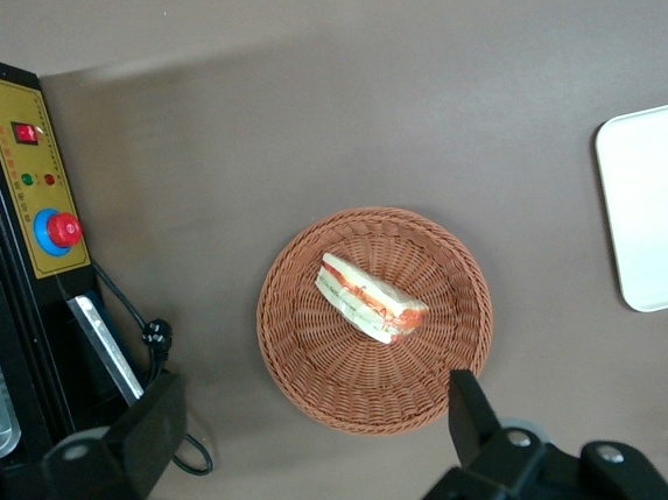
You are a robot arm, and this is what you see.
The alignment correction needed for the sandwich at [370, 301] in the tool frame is 1 cm right and 9 cm down.
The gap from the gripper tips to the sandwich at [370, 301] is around 35 cm.
